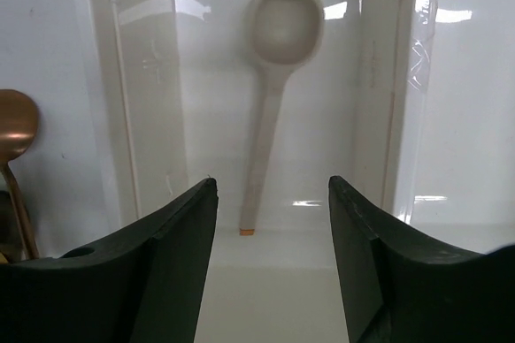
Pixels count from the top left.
Is the copper spoon seen at (19, 110) right or left of the gripper's fingertips from this viewpoint? Format: JSON

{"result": "left"}

Can you tell if the brown handle seen at (24, 225) is to the left of your hand? Format: JSON

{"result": true}

To get to the brown handle seen at (24, 225), does the copper spoon seen at (19, 110) need to travel up or down in the frame? Format: JSON

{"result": "down"}

